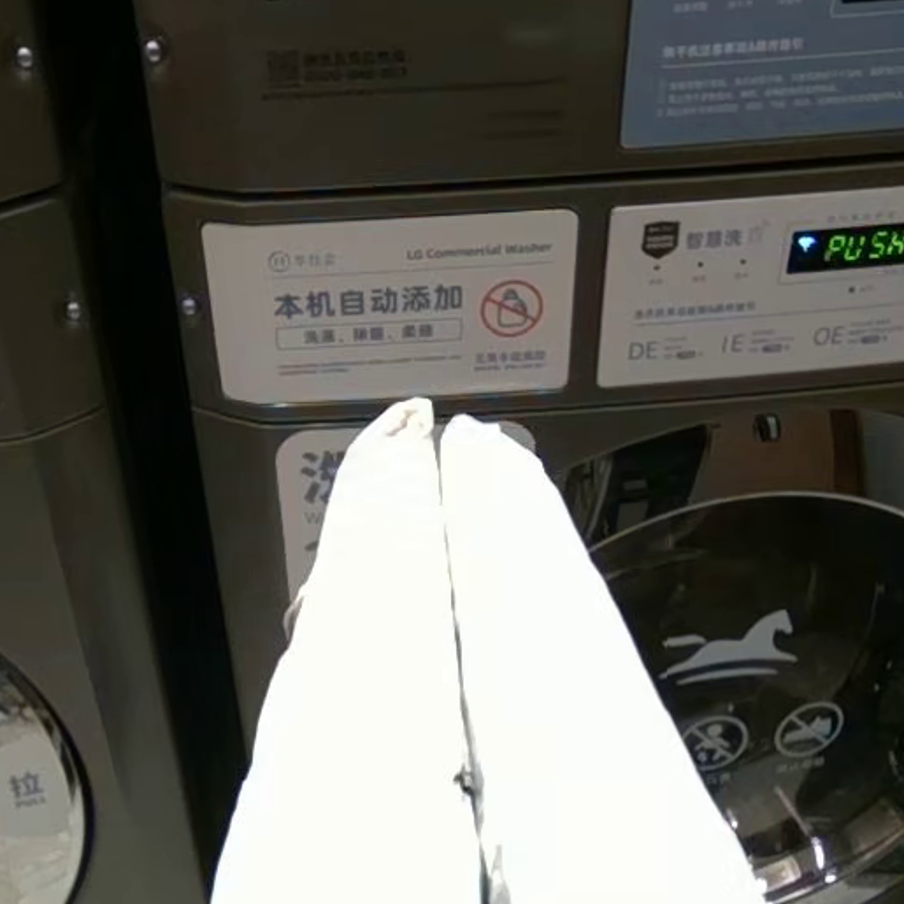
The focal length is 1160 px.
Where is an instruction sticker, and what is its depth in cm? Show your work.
Pixel: (373, 309)
Endpoints: (212, 316), (570, 301)
Apparent size = sqrt((570 - 212)^2 + (316 - 301)^2) = 358 px
Physical size ≈ 19.0 cm
Depth = focal length * physical size / apparent size = 1160 * 19.0 / 358 = 61.6 cm
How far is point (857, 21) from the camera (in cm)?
52.9
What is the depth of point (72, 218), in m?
0.61
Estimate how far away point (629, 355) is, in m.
0.63
